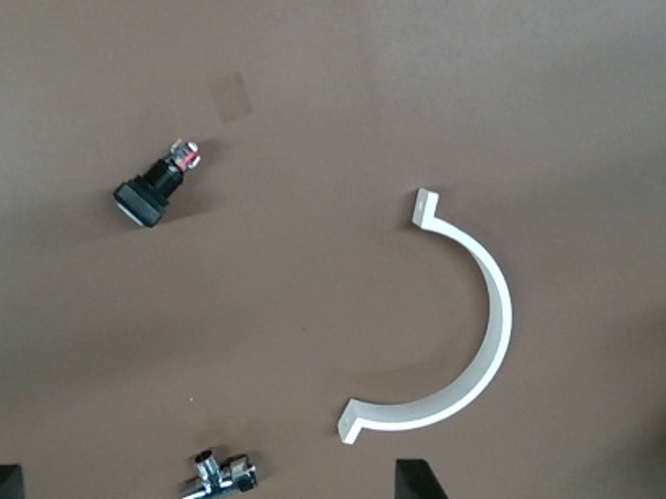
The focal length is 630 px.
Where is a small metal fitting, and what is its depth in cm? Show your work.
Pixel: (217, 478)
Edge pixels: (207, 449), (221, 494)
Apparent size = √((221 − 207)² + (494 − 449)²) = 47 px
Real size ≈ 3.5 cm
Depth = focal length × real size / apparent size = 630 × 3.5 / 47 = 46.9 cm
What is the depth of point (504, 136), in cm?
43.9
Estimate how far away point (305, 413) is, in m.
0.479
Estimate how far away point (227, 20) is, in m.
0.419
